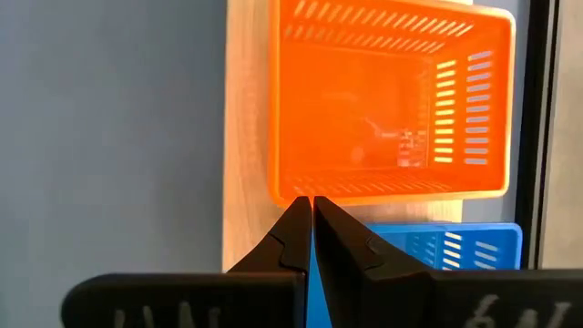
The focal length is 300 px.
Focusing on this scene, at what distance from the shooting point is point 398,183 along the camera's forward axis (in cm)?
20.6

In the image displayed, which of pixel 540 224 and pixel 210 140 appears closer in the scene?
pixel 210 140

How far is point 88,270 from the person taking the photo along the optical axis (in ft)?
0.722

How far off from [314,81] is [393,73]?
0.215ft

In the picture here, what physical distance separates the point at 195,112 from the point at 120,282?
8.16 inches

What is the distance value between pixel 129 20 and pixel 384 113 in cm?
20.0

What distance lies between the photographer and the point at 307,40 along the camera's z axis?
8.77 inches

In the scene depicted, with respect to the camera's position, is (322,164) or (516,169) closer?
(322,164)

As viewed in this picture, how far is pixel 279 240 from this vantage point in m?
0.077

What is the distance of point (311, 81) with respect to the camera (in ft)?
0.745

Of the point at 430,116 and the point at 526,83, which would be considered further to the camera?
the point at 526,83

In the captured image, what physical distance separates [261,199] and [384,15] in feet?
0.472

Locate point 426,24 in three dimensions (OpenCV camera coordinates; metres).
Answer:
(0.093, -0.096, 0.206)

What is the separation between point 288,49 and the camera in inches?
8.78

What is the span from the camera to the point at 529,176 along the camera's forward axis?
12.23 inches

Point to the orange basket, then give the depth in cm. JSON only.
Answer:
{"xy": [387, 100], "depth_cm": 24.1}

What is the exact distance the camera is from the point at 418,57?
24.5cm

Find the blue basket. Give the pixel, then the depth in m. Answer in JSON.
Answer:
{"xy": [437, 246], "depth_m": 0.222}

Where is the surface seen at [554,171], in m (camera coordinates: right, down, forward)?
(0.276, 0.005, 0.319)
